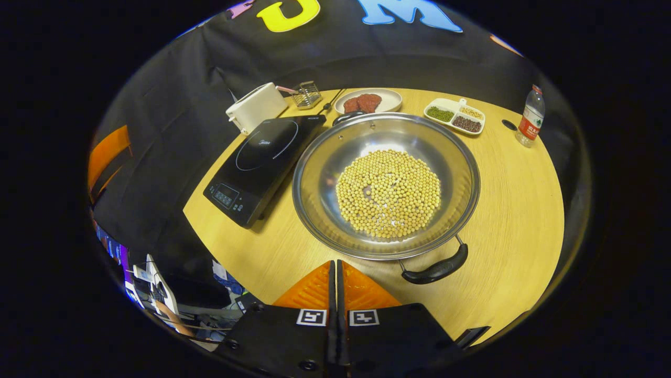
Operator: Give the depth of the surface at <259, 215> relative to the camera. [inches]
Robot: about 11.5 in
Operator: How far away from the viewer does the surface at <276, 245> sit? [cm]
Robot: about 28.5 cm
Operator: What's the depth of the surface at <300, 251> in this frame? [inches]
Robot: about 10.5 in
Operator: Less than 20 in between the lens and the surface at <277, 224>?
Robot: yes
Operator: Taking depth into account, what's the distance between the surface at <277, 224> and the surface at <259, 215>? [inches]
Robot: about 1.6 in
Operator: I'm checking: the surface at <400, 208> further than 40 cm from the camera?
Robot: no
